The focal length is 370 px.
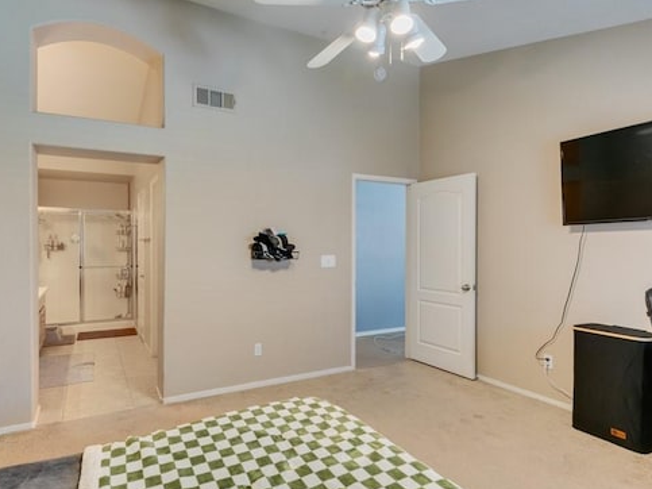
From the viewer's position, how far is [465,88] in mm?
4050

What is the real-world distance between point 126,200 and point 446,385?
5.64 m

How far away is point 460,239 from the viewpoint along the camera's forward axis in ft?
13.1

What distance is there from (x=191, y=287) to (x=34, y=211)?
1.32 m

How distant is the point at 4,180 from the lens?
241cm

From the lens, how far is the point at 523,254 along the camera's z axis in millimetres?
3645

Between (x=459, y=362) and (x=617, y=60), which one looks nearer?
(x=617, y=60)

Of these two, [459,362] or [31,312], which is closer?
[31,312]

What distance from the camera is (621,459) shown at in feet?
8.46

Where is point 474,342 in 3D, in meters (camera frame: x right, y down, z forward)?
(1.48, 1.00, 3.96)

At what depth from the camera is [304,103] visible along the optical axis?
374 cm

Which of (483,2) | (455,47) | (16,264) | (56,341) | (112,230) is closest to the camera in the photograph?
(16,264)

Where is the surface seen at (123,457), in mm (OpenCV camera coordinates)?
(-745, 779, 1286)

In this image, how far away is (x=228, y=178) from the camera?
3302 millimetres

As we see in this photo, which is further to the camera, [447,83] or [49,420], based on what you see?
[447,83]

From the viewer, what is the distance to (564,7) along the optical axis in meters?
2.95

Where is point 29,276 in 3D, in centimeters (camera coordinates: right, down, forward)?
(-218, 23, 250)

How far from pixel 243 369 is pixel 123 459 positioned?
2.17 m

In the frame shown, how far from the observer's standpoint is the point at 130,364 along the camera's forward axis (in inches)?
156

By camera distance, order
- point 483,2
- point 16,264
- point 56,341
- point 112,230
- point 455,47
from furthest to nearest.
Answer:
point 112,230 > point 56,341 > point 455,47 > point 483,2 > point 16,264

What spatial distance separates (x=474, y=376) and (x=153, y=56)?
169 inches

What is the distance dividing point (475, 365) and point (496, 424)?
105 centimetres

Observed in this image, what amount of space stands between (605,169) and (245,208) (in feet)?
9.43
